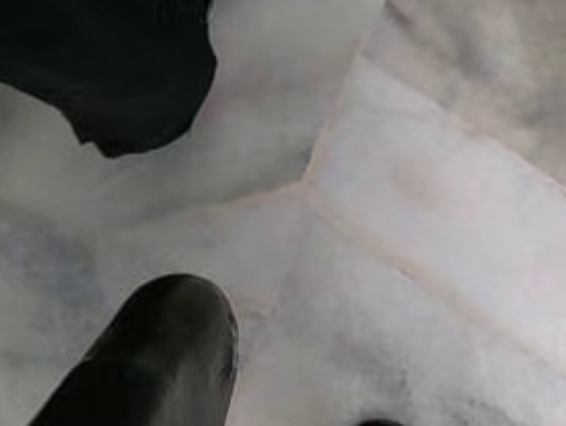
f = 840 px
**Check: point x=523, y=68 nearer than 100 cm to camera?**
Yes.

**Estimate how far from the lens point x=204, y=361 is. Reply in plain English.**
I'd say 8.6 cm.

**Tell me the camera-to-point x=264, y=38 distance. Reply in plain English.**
64.9 cm or so.

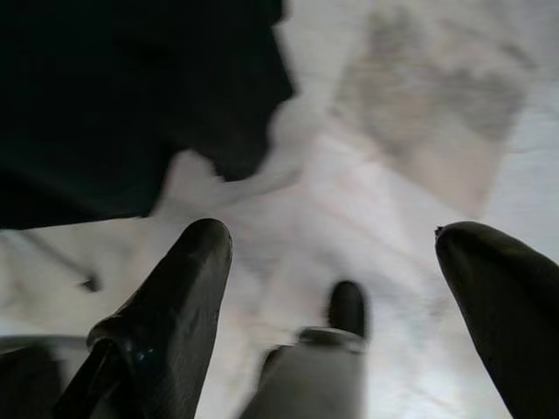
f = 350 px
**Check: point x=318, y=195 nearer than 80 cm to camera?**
Yes.

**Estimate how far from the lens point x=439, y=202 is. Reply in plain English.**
I'd say 59.2 cm.

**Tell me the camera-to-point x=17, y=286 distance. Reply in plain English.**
77.7 cm or so.

